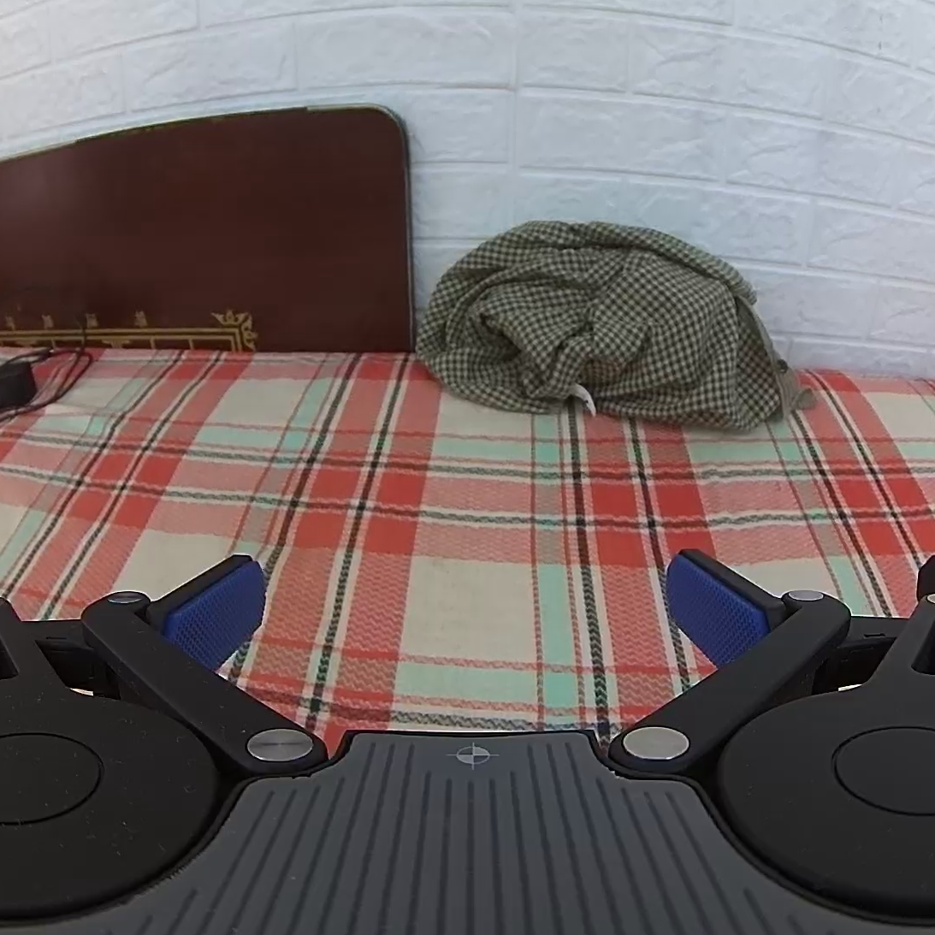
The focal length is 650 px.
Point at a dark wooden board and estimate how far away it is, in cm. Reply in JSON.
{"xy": [161, 237], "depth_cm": 59.9}
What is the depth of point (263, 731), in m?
0.06
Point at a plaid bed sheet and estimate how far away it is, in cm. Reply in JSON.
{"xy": [358, 476], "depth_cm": 47.2}
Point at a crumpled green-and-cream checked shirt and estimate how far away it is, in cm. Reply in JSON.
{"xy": [601, 331], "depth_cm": 47.9}
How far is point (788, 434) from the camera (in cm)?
49.1
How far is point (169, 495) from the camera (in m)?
0.45
